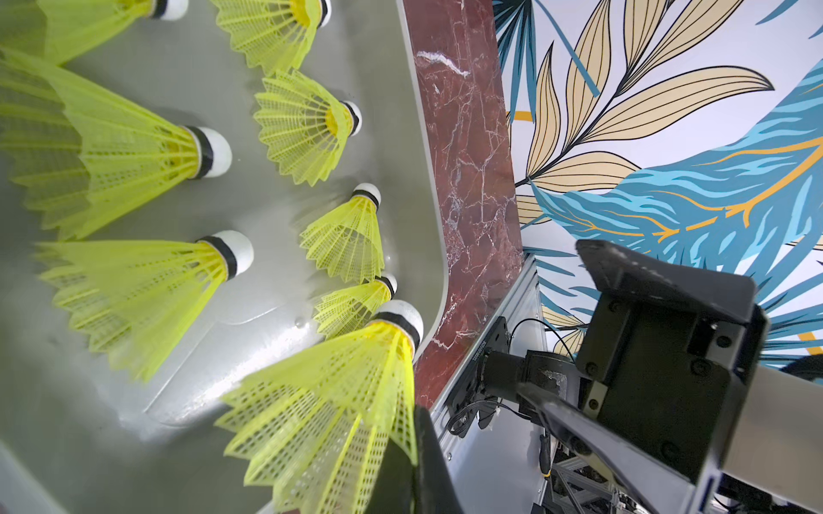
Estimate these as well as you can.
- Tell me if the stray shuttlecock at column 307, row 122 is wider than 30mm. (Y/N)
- Y
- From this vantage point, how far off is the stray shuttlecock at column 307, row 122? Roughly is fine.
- 22cm
